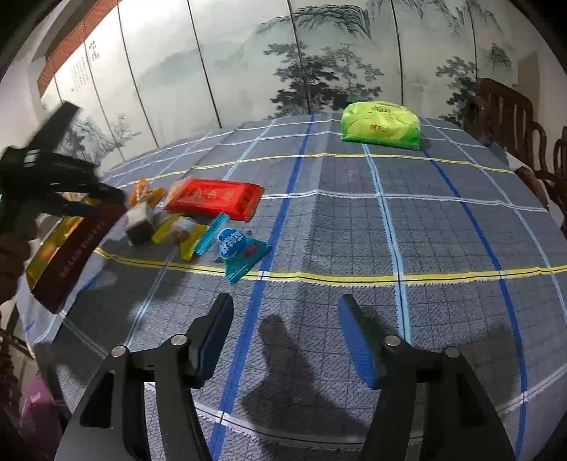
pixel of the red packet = (216, 199)
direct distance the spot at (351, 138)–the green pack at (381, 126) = 5.9 cm.
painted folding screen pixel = (319, 53)
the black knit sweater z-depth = Black knit sweater not found.
